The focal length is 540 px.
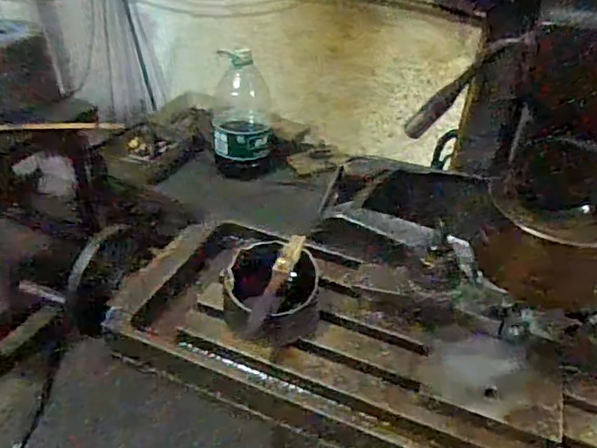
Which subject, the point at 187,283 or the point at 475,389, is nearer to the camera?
the point at 475,389

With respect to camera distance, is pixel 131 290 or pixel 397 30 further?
pixel 397 30

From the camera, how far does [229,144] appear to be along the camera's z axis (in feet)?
5.120

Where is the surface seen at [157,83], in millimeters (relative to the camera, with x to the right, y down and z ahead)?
(-559, -556, 2129)

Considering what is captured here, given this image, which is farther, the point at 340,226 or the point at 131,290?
the point at 340,226

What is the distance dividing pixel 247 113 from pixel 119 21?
77.2 cm

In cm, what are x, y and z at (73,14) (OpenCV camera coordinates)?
(-81.1, -75.6, 193.2)

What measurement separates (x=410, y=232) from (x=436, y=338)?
16.1 centimetres

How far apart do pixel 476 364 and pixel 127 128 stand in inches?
53.89

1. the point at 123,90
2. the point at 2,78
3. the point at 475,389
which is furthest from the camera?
the point at 123,90

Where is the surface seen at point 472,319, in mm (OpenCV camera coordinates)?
(182, 101, 563)

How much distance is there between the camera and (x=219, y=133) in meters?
1.565

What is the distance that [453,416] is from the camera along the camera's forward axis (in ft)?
1.685

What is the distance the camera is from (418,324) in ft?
1.887

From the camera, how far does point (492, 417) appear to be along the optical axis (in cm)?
49.9

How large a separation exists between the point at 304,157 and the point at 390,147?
33.7cm

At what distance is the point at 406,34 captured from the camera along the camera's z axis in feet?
5.532

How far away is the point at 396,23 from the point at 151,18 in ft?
3.101

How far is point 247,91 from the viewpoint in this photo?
1563 mm

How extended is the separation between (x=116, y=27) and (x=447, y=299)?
1.866 metres

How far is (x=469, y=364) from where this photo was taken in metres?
0.537

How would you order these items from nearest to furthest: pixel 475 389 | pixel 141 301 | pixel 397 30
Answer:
1. pixel 475 389
2. pixel 141 301
3. pixel 397 30

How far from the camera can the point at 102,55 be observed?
202.9 centimetres
